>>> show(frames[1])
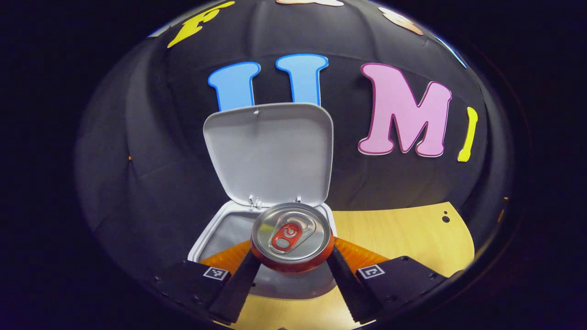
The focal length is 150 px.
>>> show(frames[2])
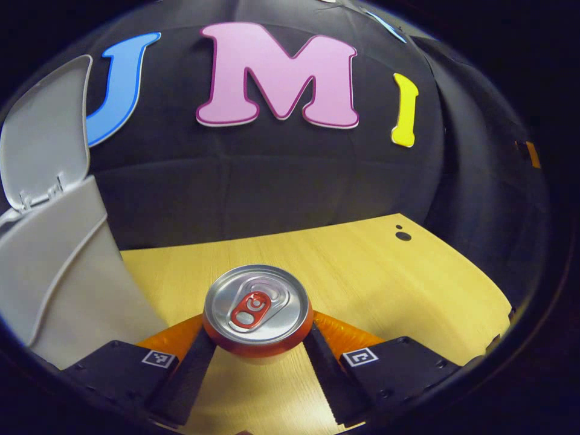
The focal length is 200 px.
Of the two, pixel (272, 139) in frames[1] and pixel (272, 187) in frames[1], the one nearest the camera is pixel (272, 139) in frames[1].
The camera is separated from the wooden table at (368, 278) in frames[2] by 382 mm.
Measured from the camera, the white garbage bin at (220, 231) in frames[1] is 230 mm away.
